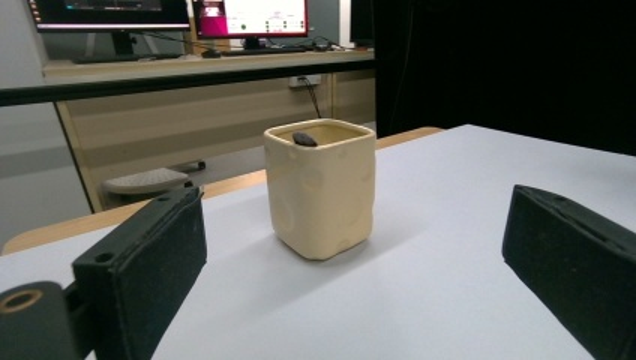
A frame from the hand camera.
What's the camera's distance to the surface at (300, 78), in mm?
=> 1580 mm
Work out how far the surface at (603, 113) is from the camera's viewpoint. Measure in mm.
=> 823 mm
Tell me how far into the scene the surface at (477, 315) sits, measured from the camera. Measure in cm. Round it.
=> 23 cm
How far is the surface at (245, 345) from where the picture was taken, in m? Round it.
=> 0.21 m
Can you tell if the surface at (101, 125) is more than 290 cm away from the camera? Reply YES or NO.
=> NO
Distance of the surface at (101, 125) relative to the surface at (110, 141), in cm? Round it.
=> 7 cm
